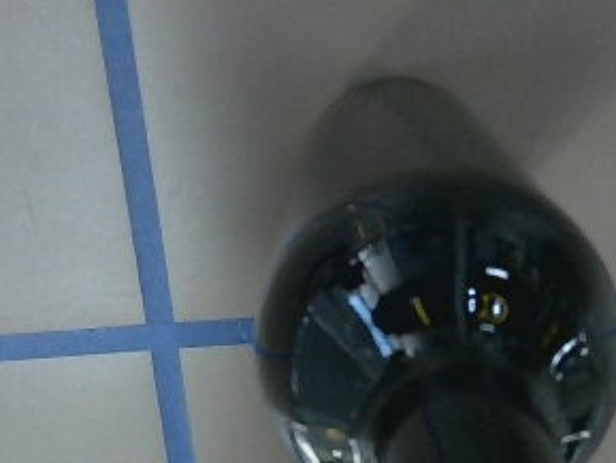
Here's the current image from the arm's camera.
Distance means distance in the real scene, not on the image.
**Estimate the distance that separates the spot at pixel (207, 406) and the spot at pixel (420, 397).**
Around 21.7 centimetres.

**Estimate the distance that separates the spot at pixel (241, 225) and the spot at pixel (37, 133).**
Around 7.1 centimetres.

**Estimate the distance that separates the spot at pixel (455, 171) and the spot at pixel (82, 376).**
Around 20.8 centimetres.

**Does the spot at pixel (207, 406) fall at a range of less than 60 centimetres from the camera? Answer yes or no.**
yes

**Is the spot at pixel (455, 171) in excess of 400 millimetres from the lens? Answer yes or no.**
no

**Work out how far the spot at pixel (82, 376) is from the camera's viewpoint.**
The camera is 35.5 centimetres from the spot at pixel (82, 376).

